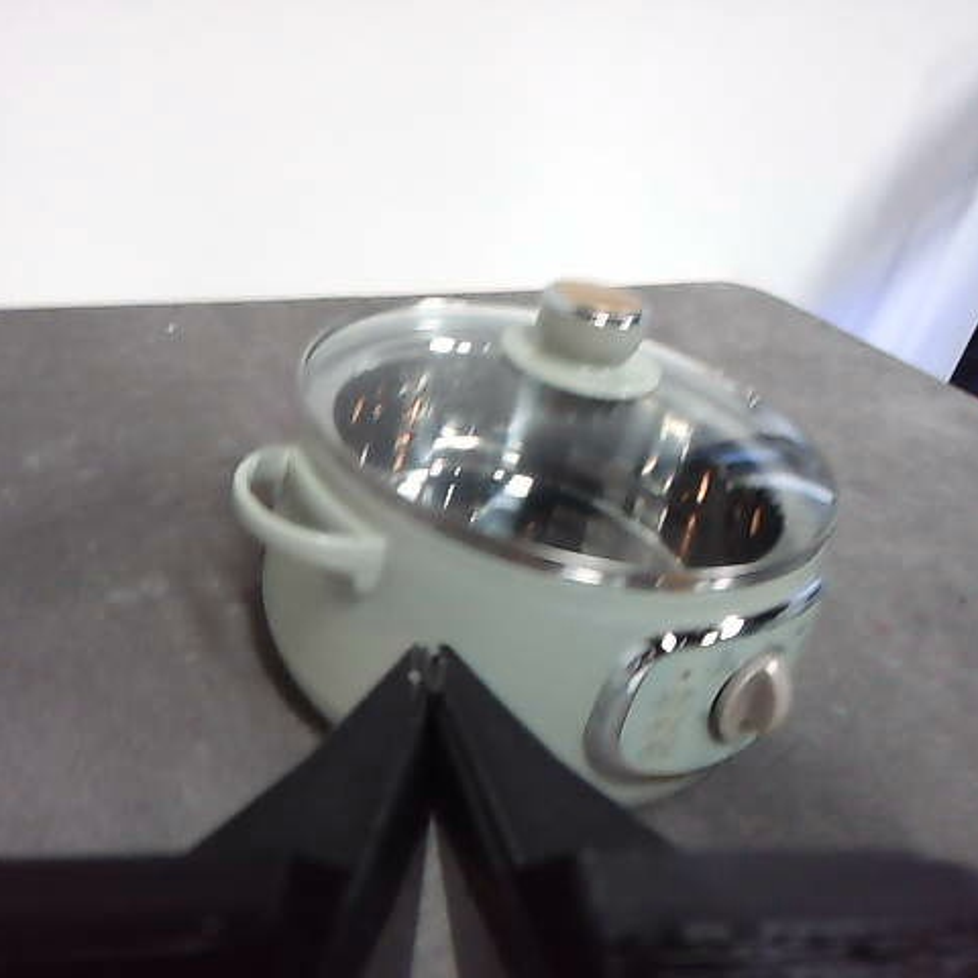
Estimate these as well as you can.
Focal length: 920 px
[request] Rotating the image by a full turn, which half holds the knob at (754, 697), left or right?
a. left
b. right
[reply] b. right
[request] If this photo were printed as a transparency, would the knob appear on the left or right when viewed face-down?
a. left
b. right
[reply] a. left
